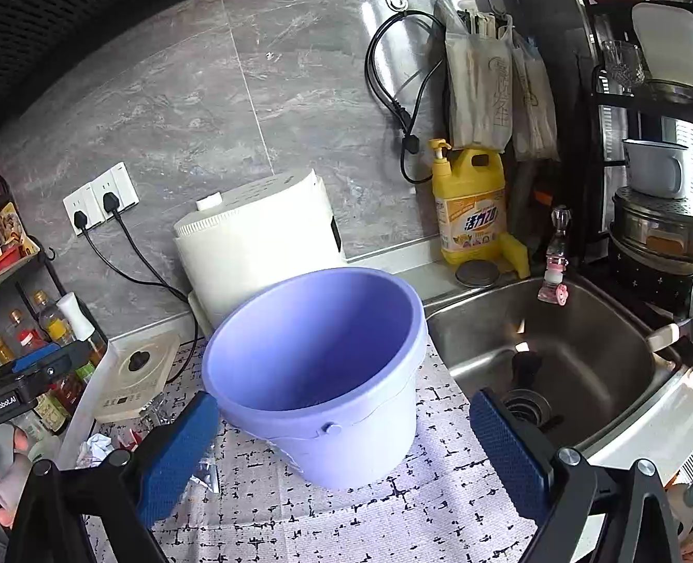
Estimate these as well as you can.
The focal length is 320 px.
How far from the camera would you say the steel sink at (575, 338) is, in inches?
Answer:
Roughly 18.7 in.
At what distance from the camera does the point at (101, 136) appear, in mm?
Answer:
It's roughly 420 mm from the lens.
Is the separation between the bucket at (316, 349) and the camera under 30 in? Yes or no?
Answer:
yes
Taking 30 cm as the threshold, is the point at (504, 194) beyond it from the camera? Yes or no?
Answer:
yes
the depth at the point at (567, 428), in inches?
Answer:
Approximately 15.5 in.
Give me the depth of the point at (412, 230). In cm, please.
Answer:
It's roughly 62.5 cm from the lens.
